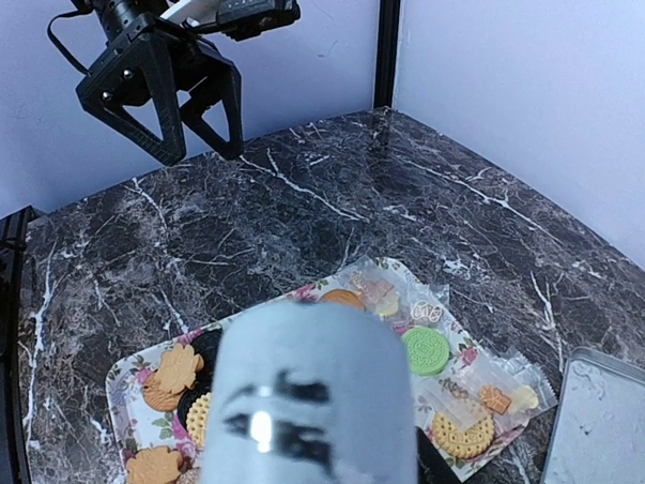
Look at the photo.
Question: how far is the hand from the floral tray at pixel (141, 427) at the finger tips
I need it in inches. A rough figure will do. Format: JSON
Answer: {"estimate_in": 9}

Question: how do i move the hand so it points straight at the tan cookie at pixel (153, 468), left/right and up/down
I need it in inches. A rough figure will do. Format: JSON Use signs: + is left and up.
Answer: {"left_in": 5, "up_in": -5}

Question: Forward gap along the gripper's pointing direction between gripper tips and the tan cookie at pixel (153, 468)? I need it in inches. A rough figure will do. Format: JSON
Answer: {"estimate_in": 2}

